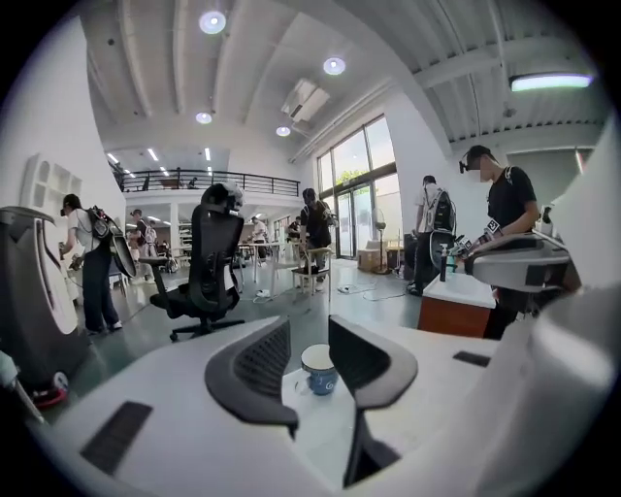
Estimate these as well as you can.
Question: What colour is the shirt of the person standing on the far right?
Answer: The person on the far right is wearing a black shirt.

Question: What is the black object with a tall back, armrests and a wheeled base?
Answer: It is an office chair.

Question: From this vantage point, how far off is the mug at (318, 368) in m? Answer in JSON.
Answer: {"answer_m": 0.23}

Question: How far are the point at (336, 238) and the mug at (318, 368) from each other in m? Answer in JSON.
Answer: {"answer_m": 5.60}

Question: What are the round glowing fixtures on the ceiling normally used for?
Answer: Lighting the room

